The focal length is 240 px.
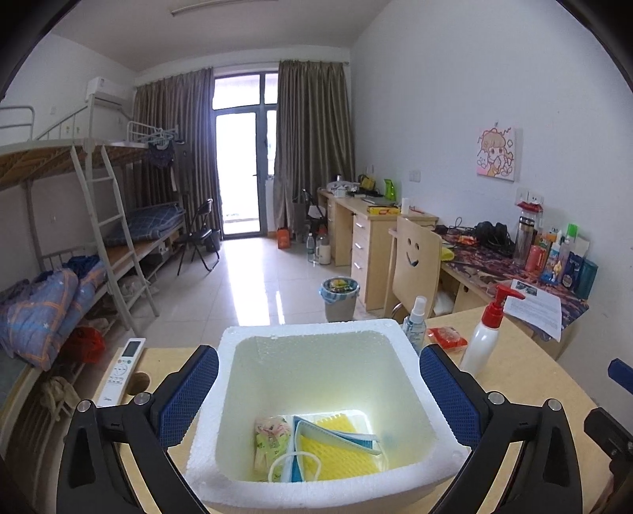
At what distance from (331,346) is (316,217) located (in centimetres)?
275.2

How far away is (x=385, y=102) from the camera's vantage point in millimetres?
2038

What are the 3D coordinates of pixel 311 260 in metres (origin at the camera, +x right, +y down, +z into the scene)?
(-0.082, -0.166, 2.783)

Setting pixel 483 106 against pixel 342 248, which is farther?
pixel 342 248

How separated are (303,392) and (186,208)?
11.649 feet

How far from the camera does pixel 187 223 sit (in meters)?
3.12

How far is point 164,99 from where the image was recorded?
2.31 metres

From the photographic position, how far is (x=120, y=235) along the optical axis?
84.79 inches

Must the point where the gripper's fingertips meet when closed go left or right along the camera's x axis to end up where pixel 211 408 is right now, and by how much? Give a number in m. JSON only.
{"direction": "left", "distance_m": 0.076}

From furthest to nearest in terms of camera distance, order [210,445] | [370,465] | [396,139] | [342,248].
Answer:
[342,248] → [396,139] → [370,465] → [210,445]

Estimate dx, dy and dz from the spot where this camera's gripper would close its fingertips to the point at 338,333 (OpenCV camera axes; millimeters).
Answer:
(20, 22, 99)

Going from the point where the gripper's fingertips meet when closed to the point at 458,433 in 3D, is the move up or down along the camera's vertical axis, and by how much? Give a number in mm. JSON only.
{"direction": "down", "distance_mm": 22}

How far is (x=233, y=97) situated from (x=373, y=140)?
216.7 cm

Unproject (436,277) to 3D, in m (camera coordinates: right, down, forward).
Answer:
(0.438, 0.008, 0.832)

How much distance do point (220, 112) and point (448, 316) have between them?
378.8cm

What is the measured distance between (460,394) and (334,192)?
2.58m

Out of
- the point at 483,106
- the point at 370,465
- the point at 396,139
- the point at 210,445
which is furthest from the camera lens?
the point at 396,139

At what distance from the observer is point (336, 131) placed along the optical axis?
303.9cm

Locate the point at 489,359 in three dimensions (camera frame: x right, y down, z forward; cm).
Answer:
(33.7, 16.7, 37.1)

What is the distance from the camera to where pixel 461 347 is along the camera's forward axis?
398mm

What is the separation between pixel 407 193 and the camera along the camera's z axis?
2.02 meters

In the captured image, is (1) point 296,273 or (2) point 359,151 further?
(2) point 359,151

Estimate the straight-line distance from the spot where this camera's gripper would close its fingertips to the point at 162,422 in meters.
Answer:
0.09

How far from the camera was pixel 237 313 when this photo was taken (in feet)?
5.92

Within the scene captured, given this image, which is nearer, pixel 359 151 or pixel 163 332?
pixel 163 332

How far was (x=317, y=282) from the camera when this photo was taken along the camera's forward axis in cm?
229.0

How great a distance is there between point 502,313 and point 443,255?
63.5 cm
